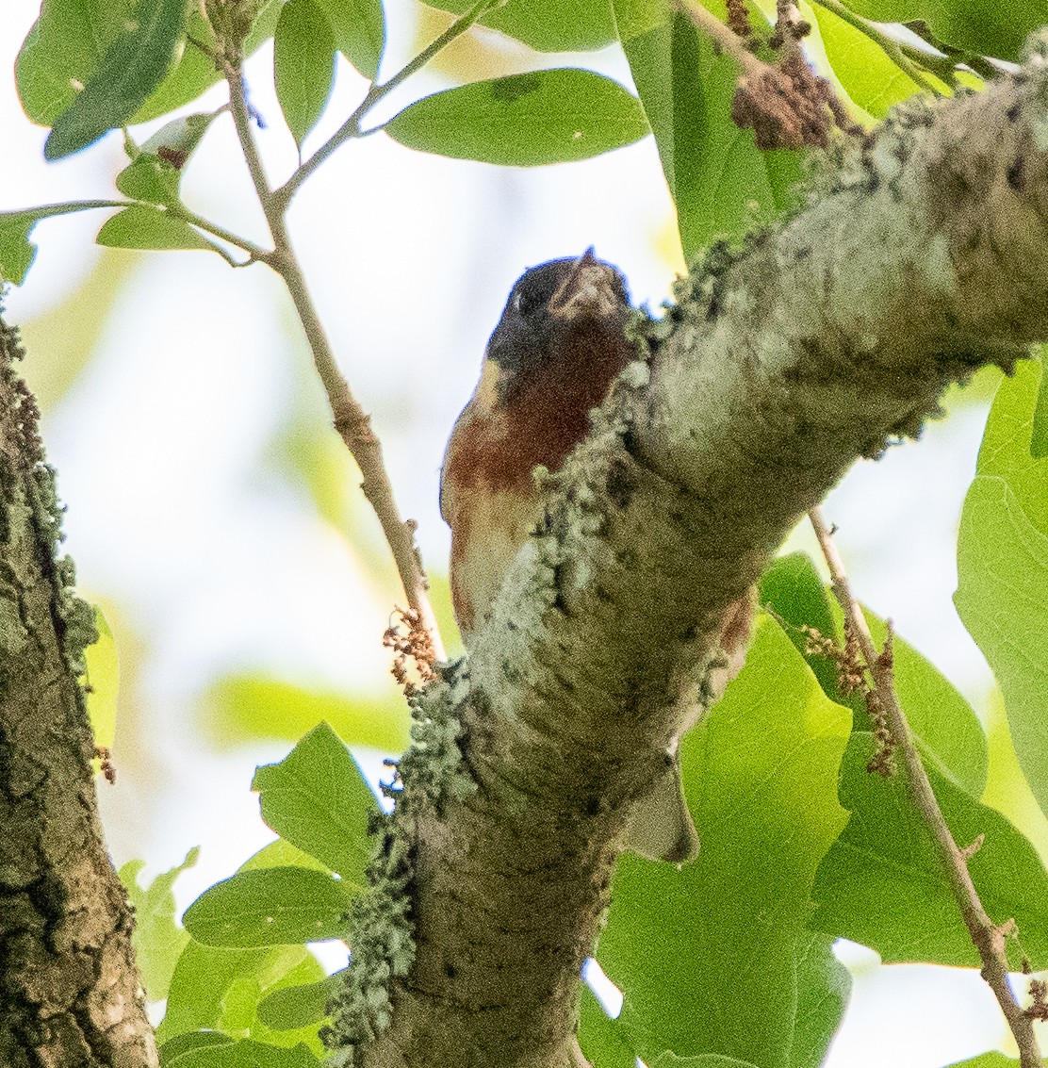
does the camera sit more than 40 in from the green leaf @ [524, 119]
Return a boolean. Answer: False
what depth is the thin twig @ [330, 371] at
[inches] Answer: About 14.7 in.
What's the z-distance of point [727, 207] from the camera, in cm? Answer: About 33.7 cm.
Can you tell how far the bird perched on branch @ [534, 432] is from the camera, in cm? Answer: About 40.5 cm.
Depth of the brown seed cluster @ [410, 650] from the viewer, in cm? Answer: About 36.2 cm.
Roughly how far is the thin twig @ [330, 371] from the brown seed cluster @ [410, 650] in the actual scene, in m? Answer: About 0.053 m.
